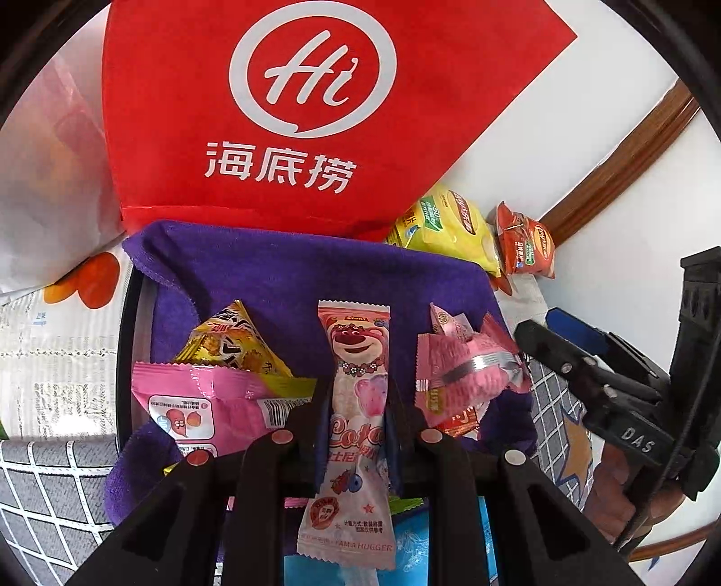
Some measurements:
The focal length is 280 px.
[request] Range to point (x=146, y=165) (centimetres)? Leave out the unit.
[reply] 11.4
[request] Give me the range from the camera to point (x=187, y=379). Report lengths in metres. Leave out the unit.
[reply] 0.102
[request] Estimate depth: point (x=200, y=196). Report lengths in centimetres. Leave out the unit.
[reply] 15.4
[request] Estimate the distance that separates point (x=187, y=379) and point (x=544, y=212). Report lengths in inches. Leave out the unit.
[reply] 26.2
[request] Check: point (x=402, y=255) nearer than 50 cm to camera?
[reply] Yep.
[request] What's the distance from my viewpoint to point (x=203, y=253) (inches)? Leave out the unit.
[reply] 6.9
